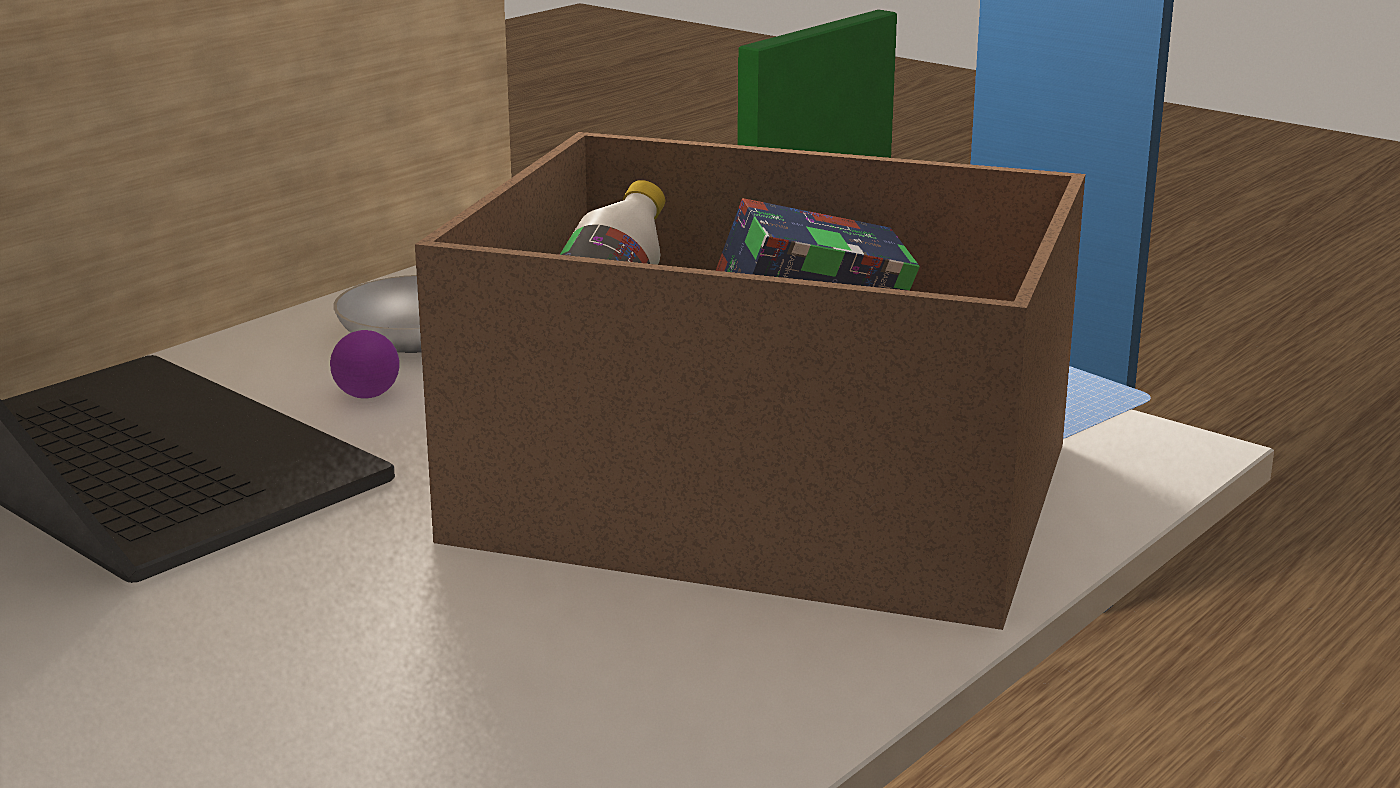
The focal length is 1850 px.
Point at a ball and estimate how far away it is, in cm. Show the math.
Position in the image: (364, 364)
Edge pixels: (330, 364), (399, 364)
Apparent size = 399 − 330 = 69 px
True size ≈ 5.6 cm
Depth = focal length × true size ÷ apparent size = 1850 × 5.6 ÷ 69 = 150.1 cm
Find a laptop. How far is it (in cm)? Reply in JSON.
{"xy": [165, 466], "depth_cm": 138.5}
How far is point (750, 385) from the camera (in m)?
1.18
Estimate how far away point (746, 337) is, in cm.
116.5
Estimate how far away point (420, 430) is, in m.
1.48
